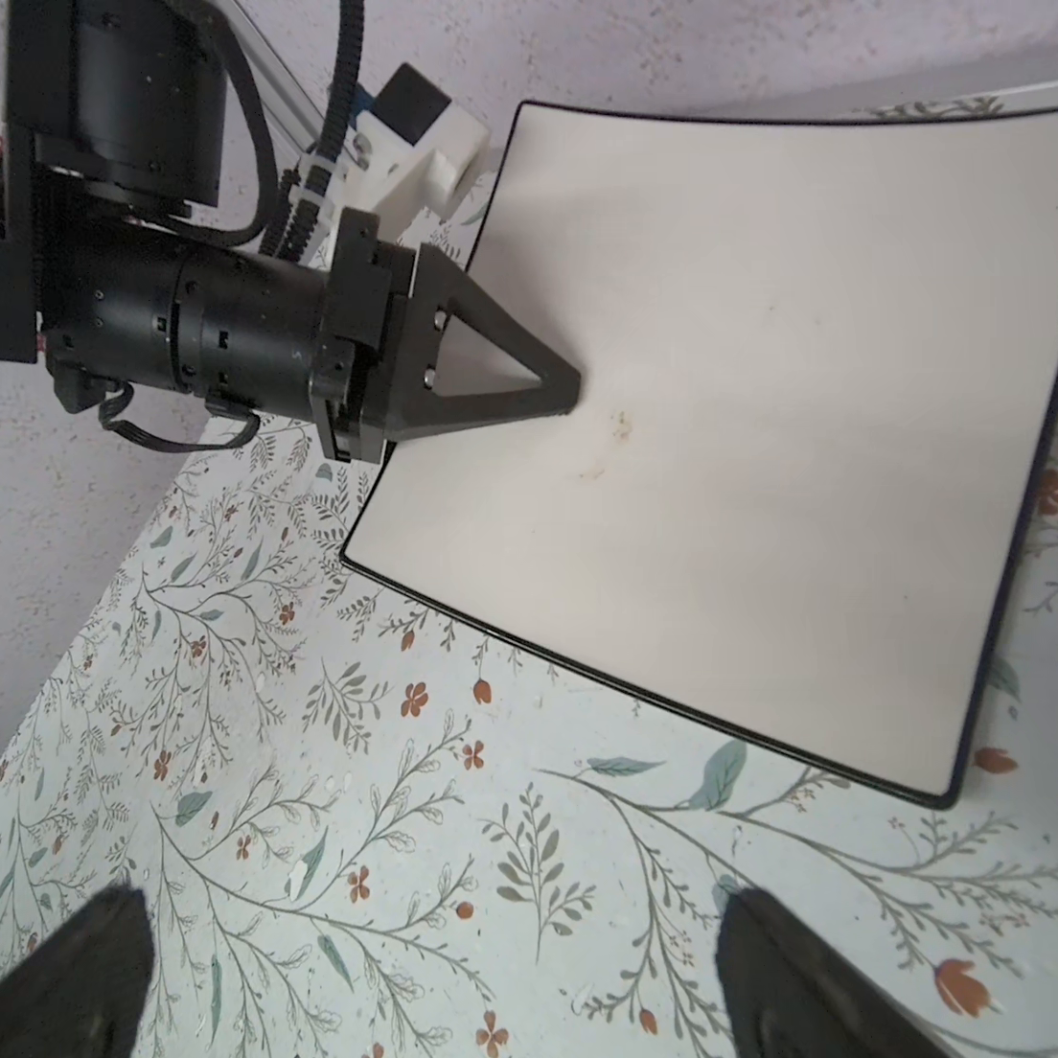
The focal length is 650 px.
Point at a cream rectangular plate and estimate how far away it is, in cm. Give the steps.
Location: (810, 297)
Opposite edges: (643, 697), (797, 123)
Size in the image = √((797 − 643)² + (697 − 123)²) = 594 px
True size ≈ 22.5 cm
Depth = focal length × true size ÷ size in the image = 650 × 22.5 ÷ 594 = 24.6 cm
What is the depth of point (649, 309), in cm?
26.8
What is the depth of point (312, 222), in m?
0.266
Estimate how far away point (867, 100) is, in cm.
30.4
